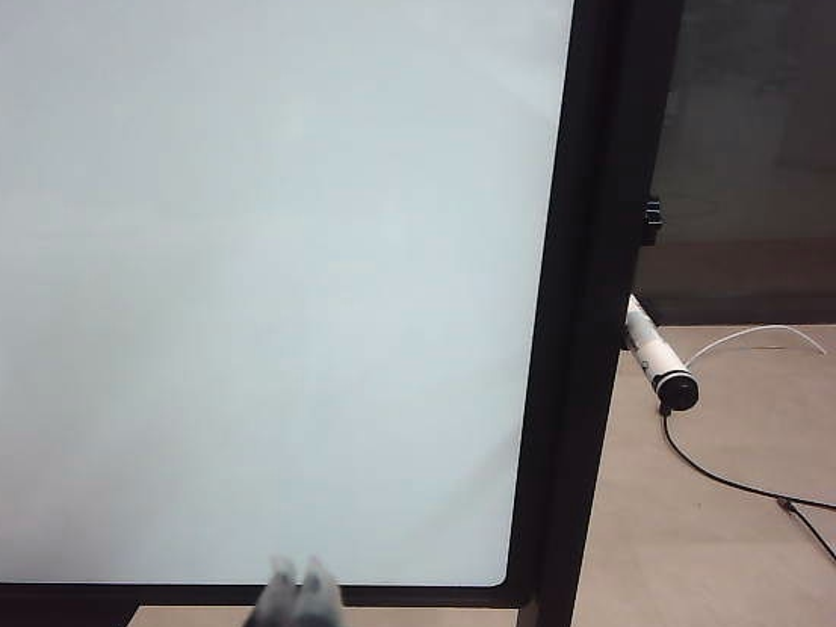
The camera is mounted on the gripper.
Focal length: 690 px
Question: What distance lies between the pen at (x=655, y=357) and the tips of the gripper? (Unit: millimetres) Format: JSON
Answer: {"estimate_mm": 241}

